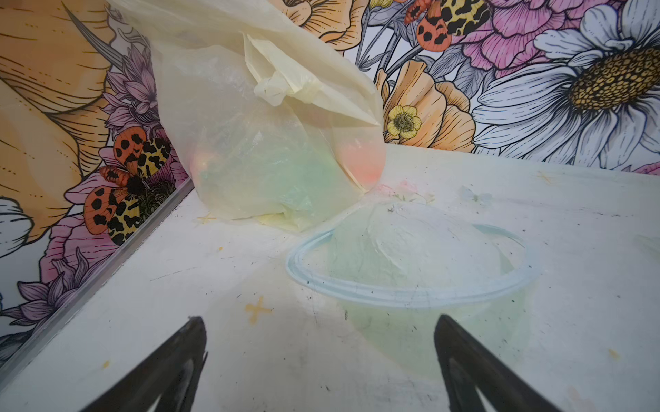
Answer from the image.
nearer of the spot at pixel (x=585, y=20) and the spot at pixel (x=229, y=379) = the spot at pixel (x=229, y=379)
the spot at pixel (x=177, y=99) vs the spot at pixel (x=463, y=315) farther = the spot at pixel (x=177, y=99)
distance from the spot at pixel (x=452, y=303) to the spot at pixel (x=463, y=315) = 12 millimetres
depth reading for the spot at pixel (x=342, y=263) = 249 millimetres
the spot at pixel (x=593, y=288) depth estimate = 244 millimetres
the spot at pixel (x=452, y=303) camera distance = 224 millimetres
